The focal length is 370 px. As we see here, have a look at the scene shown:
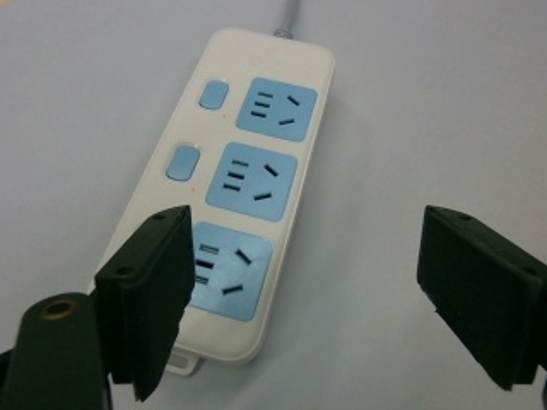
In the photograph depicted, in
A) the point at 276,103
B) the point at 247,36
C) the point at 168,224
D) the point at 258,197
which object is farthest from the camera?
the point at 247,36

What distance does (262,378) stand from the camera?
6.18 inches

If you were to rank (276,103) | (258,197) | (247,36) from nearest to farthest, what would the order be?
1. (258,197)
2. (276,103)
3. (247,36)

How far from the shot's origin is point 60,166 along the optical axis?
20.0 cm

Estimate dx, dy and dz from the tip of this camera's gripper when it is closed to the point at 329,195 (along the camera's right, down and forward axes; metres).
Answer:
(0.018, -0.011, 0.084)

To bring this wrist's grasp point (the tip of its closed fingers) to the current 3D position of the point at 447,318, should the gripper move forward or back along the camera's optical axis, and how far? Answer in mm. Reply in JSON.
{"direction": "back", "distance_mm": 23}

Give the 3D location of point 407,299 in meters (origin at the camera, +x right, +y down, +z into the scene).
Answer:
(0.063, 0.044, 0.173)

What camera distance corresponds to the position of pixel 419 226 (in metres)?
0.190

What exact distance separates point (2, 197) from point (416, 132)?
0.229m

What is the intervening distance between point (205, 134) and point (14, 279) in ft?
0.368

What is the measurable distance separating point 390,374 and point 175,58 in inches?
8.50

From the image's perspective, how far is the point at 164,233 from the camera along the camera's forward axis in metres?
0.083

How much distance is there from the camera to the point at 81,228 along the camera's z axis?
184mm

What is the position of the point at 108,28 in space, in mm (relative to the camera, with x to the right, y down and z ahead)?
(-111, -119, 247)

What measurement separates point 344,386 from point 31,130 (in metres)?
0.212

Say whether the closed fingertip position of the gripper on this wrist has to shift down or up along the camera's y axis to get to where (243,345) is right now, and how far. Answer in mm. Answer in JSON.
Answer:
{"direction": "down", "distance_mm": 45}

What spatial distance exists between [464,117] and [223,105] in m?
0.146

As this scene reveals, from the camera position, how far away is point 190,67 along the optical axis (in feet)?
0.765

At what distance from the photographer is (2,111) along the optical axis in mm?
215

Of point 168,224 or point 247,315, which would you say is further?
point 247,315

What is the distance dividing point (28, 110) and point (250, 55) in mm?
135

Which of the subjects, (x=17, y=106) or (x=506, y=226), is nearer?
(x=506, y=226)

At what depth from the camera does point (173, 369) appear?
15.2 centimetres

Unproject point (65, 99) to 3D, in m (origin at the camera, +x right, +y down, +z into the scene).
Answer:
(-0.124, -0.063, 0.219)

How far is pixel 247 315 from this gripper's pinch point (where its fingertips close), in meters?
0.050

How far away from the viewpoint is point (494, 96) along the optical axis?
9.07 inches

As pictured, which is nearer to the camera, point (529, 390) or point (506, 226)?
point (529, 390)
